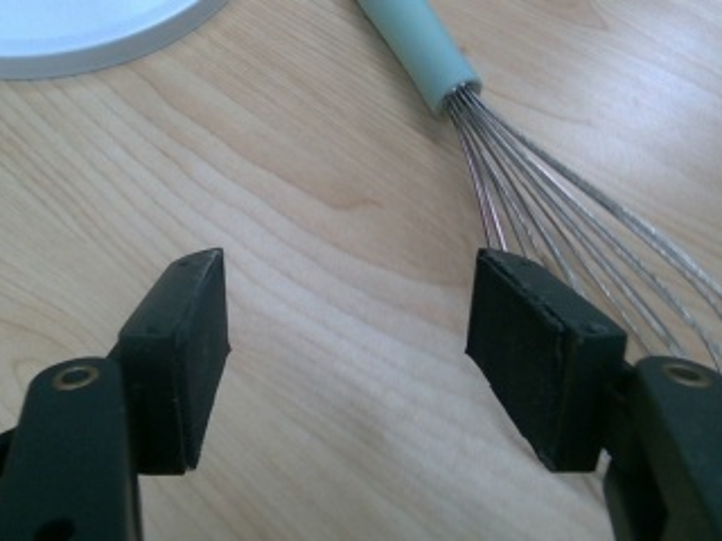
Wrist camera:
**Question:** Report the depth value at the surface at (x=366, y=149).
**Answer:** Approximately 20.6 centimetres.

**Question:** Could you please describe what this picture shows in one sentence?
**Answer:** A whisk with a light teal handle lies on a pale wood-grain surface, with a pale, round-edged object at the top left and two black gripper fingers in the foreground.

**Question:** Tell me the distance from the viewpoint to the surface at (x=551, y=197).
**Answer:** Approximately 19.2 centimetres.

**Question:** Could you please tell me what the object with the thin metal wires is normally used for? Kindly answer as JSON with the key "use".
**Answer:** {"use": "beating or mixing ingredients such as eggs, cream or batter"}

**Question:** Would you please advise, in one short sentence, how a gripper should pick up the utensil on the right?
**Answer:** Grip it firmly by its solid coloured handle, so the thin wires don't get bent.

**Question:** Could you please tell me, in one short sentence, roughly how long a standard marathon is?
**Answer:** A standard marathon is about 42.2 kilometres long.

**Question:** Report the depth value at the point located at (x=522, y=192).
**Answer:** Approximately 19.6 centimetres.

